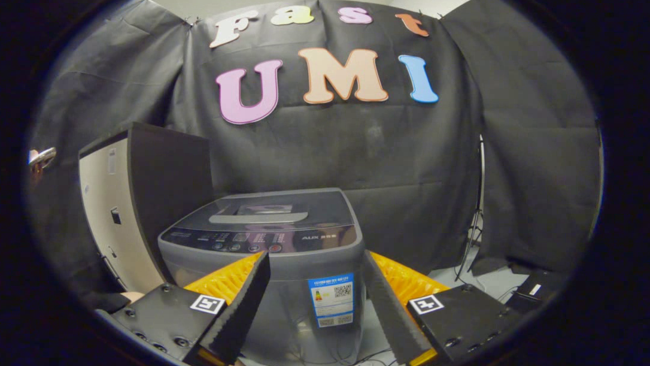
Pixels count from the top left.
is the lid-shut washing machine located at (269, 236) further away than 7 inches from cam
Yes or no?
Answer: Yes.
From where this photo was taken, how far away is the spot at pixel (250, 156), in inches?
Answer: 28.1 inches.
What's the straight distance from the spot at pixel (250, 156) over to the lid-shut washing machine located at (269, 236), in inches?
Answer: 21.3 inches.
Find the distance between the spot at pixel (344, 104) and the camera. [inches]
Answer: 26.8 inches.
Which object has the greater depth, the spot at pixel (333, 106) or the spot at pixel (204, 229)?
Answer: The spot at pixel (333, 106).
